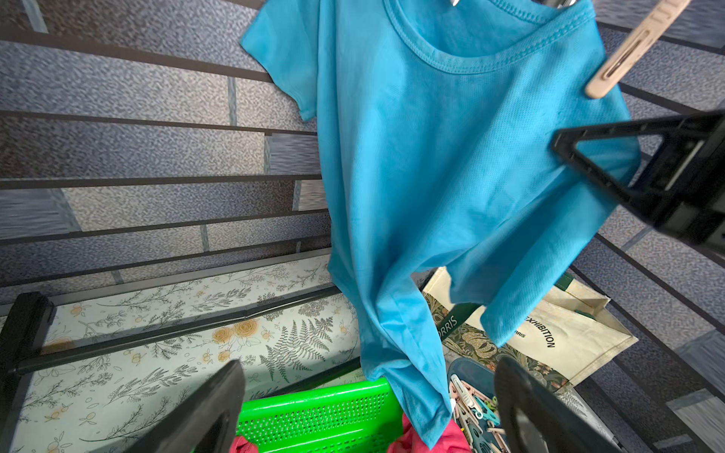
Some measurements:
Given the gripper's current pointing direction, how far ahead of the fingertips is the blue t-shirt at pixel (431, 176)? I need it in metres. Round it. Return JSON.
Answer:
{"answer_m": 0.23}
If I wanted my jaws lined up with the blue t-shirt at pixel (431, 176), how far would I slide sideways? I need it in metres. Round it. Return JSON. Count right as positive.
Answer:
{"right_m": 0.08}
